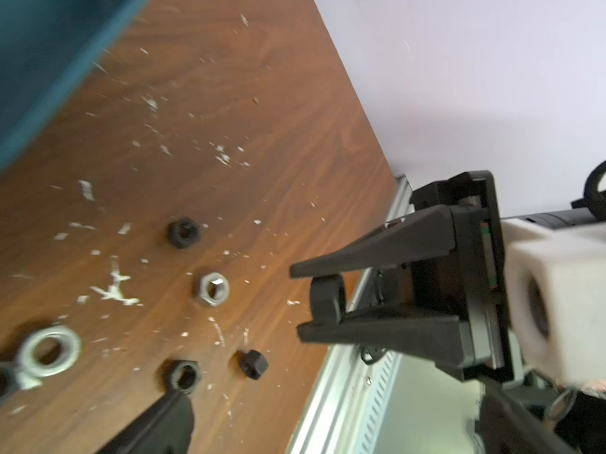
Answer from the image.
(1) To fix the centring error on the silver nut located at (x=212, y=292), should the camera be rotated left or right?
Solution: left
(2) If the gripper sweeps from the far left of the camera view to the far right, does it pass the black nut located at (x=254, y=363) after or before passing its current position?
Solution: before
